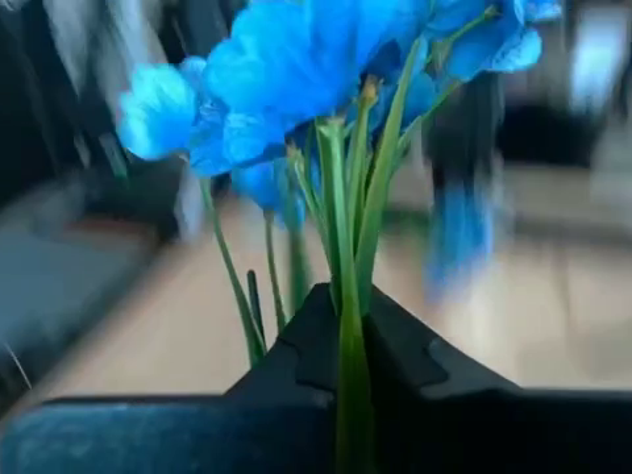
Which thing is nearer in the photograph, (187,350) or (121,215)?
(187,350)

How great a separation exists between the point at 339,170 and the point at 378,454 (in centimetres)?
5.6

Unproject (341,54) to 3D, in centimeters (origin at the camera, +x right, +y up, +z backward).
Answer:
(0.5, 3.7, -8.7)

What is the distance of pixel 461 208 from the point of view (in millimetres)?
608

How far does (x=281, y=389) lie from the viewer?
0.191 ft

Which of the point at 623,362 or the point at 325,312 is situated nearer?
the point at 325,312

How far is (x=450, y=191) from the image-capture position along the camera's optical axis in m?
0.61

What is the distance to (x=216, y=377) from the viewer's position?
0.41 meters

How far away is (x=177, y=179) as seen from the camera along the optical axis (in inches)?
31.36

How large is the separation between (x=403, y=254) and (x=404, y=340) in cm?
54.0

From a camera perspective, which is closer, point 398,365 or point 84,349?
point 398,365

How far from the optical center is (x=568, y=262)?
58.6 cm

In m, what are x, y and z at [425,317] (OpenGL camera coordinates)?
(0.123, -0.091, -0.490)

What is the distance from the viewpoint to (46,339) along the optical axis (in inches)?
17.85

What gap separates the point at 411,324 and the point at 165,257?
1.835 ft

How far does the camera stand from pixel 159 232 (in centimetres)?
65.1

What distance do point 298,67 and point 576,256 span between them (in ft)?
2.06
